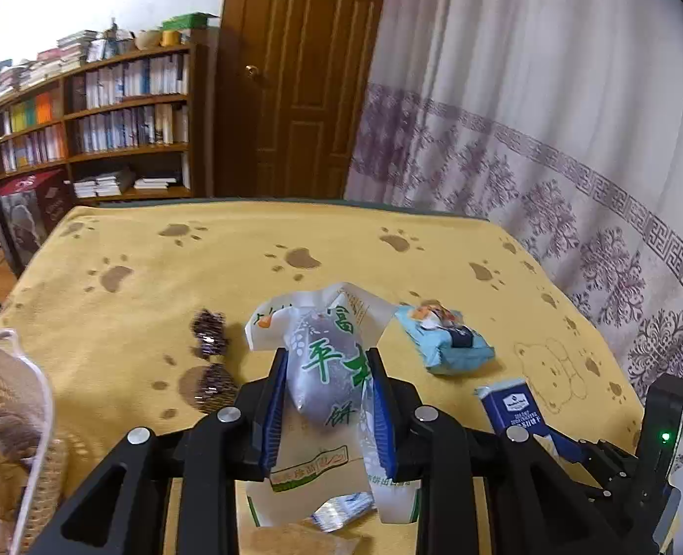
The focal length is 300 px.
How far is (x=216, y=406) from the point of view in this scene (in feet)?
0.61

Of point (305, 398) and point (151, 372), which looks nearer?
point (305, 398)

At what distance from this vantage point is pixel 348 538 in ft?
0.47

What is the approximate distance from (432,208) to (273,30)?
1208 mm

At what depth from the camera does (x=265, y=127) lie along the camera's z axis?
4.831 feet

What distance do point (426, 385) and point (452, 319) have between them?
75mm

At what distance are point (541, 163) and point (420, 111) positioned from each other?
2.176ft

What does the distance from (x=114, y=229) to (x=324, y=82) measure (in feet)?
4.73

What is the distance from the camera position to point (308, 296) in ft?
0.43

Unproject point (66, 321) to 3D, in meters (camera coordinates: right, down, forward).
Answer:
(-0.271, 0.043, 0.206)

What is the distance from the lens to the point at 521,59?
0.52 m

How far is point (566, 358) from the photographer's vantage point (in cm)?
30.2

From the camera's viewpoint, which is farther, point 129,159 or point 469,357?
point 129,159

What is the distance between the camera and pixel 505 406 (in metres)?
0.22

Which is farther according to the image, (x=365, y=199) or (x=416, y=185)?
(x=365, y=199)

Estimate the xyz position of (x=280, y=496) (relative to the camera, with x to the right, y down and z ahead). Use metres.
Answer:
(-0.022, 0.082, 0.091)

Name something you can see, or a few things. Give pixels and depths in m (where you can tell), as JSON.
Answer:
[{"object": "yellow paw-print tablecloth", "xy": [140, 263], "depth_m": 0.293}, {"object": "white pastry packet", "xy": [324, 368], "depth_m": 0.102}, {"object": "clear-wrapped brown biscuit", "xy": [300, 546]}, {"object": "small silver-blue sweet", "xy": [343, 509], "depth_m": 0.148}, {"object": "light blue snack bag", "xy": [446, 337], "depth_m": 0.236}, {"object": "woven basket", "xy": [39, 402]}]

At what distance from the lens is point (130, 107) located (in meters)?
1.08
